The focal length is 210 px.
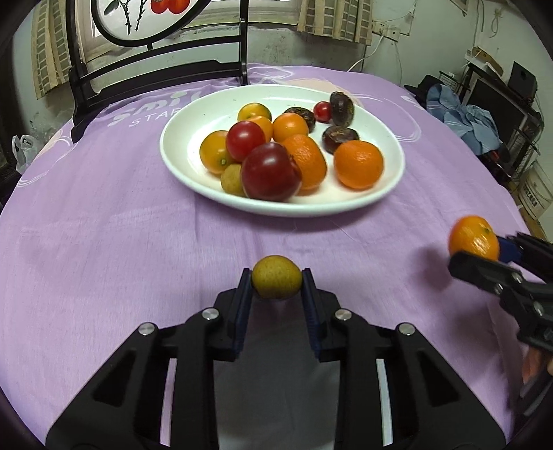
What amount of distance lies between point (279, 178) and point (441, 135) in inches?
14.78

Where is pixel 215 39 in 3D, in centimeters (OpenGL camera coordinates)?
(-10.3, 31.2, -24.8)

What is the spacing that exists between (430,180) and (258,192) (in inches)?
8.45

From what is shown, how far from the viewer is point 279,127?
18.4cm

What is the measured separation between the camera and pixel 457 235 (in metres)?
0.098

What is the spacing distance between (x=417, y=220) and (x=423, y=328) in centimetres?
10.3

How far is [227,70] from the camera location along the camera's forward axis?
0.303 meters

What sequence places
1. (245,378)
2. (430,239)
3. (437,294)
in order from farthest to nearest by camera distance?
1. (430,239)
2. (437,294)
3. (245,378)

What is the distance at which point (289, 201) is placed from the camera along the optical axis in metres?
0.164

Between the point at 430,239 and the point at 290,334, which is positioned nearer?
the point at 290,334

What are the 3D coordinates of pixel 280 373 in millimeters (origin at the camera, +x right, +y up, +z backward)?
(2, -84, -101)

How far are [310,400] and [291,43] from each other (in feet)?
3.630

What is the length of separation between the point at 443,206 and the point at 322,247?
0.517ft

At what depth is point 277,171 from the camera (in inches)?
4.67

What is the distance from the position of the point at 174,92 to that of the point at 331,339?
1.408ft

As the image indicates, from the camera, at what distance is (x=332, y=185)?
0.180 m

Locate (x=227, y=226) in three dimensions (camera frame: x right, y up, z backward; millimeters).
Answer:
(-36, -1, -154)

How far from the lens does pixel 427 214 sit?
0.584ft

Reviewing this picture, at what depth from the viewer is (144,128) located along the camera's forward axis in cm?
22.9

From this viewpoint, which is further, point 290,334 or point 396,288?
point 396,288

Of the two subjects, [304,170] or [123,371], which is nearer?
[123,371]

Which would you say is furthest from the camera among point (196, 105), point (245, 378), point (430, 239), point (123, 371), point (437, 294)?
point (196, 105)

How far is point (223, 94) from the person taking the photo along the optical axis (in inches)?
9.83
